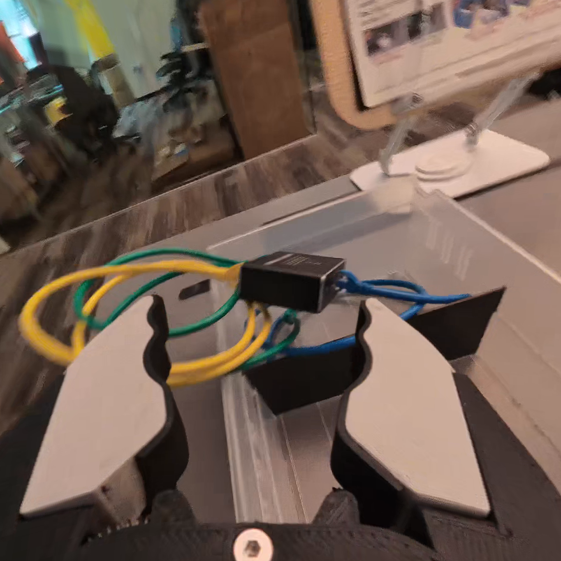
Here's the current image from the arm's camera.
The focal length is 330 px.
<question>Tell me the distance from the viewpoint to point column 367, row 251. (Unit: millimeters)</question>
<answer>About 371 mm</answer>
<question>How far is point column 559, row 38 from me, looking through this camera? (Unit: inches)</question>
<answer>About 15.0 in</answer>
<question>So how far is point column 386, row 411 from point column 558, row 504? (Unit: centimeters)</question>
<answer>About 3.2 cm</answer>
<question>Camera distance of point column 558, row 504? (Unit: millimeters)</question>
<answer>About 57 mm</answer>
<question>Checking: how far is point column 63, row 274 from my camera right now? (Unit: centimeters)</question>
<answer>About 221.6 cm</answer>
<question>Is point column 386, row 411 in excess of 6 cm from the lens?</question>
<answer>Yes</answer>
